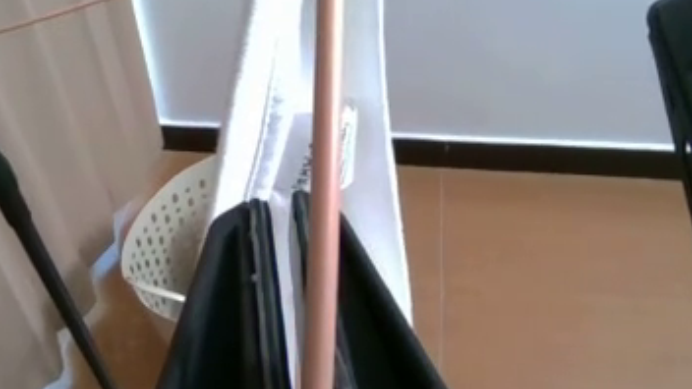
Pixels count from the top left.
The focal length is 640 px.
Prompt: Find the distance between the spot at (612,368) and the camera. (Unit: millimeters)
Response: 1330 mm

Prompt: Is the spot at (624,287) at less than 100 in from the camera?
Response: yes

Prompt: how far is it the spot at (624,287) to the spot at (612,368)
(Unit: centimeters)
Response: 21.2 cm

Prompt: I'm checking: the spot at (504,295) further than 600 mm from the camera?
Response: yes

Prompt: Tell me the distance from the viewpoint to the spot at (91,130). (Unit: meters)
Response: 1.319 m

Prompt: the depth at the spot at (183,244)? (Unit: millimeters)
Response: 1325 mm

